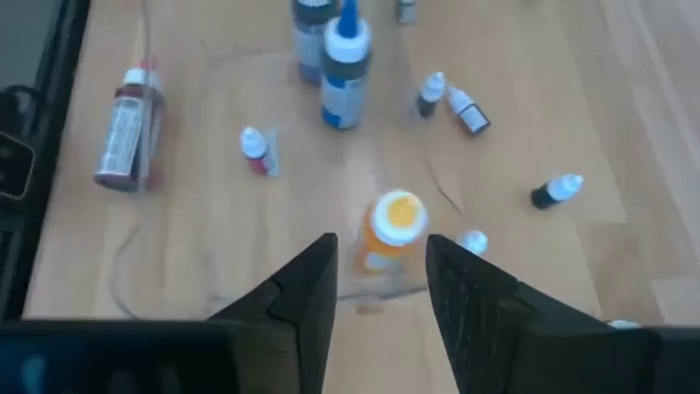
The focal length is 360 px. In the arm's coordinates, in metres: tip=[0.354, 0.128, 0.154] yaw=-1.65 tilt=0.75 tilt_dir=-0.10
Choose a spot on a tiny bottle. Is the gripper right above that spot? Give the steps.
Tiny bottle: pixel (433, 85)
Spot straight below the gripper: (358, 307)
Gap right in the picture: about 0.058 m
Gap up in the picture: about 0.166 m
Picture right, in the arm's axes = (cos(yaw), sin(yaw)) = (cos(-1.65), sin(-1.65)) = (-0.079, -0.997)
Picture up, in the arm's axes = (-sin(yaw), cos(yaw)) = (0.997, -0.079)
Move = gap right * picture right + gap up * picture up = 0.058 * (-0.079, -0.997) + 0.166 * (0.997, -0.079) = (0.161, -0.071) m
New position = tip + move = (0.354, 0.128) + (0.161, -0.071) = (0.515, 0.057) m
Length of the move = sqrt(0.161^2 + (-0.071)^2) = 0.176 m
Lined up (within 0.02 m)? 0.176 >= 0.02, so no
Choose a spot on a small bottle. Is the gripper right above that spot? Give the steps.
Small bottle: pixel (560, 189)
Spot straight below the gripper: (358, 307)
Gap right in the picture: about 0.151 m
Gap up in the picture: about 0.082 m
Picture right, in the arm's axes = (cos(yaw), sin(yaw)) = (cos(-1.65), sin(-1.65)) = (-0.079, -0.997)
Picture up, in the arm's axes = (-sin(yaw), cos(yaw)) = (0.997, -0.079)
Move = gap right * picture right + gap up * picture up = 0.151 * (-0.079, -0.997) + 0.082 * (0.997, -0.079) = (0.070, -0.157) m
New position = tip + move = (0.354, 0.128) + (0.070, -0.157) = (0.424, -0.029) m
Length of the move = sqrt(0.070^2 + (-0.157)^2) = 0.172 m
Lined up (within 0.02 m)? 0.172 >= 0.02, so no
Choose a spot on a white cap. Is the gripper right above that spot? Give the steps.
White cap: pixel (399, 217)
Spot straight below the gripper: (358, 307)
Gap right in the picture: about 0.015 m
Gap up in the picture: about 0.034 m
Picture right, in the arm's axes = (cos(yaw), sin(yaw)) = (cos(-1.65), sin(-1.65)) = (-0.079, -0.997)
Picture up, in the arm's axes = (-sin(yaw), cos(yaw)) = (0.997, -0.079)
Move = gap right * picture right + gap up * picture up = 0.015 * (-0.079, -0.997) + 0.034 * (0.997, -0.079) = (0.033, -0.018) m
New position = tip + move = (0.354, 0.128) + (0.033, -0.018) = (0.387, 0.110) m
Length of the move = sqrt(0.033^2 + (-0.018)^2) = 0.038 m
Lined up (within 0.02 m)? 0.038 >= 0.02, so no
